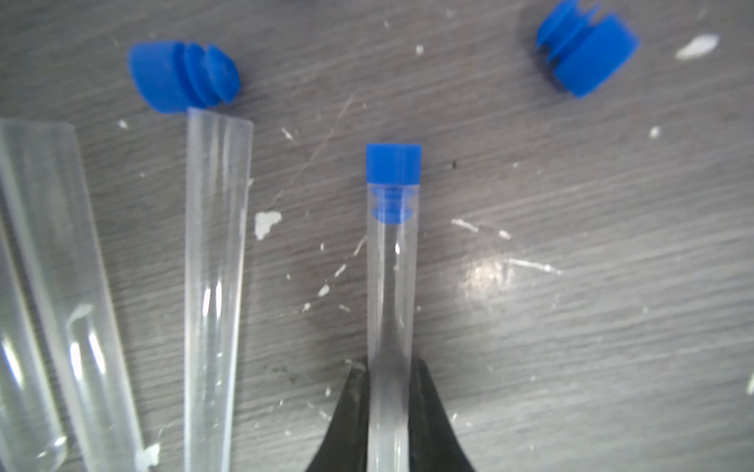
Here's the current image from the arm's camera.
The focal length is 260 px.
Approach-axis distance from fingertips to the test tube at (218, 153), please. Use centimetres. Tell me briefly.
1.8 cm more.
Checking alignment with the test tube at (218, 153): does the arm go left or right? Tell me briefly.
The answer is left.
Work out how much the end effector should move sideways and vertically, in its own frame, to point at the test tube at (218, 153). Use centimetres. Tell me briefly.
It's 4.9 cm to the left and 7.1 cm up.
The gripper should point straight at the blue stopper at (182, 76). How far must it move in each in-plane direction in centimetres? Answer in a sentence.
5.1 cm to the left and 9.0 cm up should do it.
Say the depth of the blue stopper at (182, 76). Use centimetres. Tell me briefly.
About 6.7 cm from the camera.
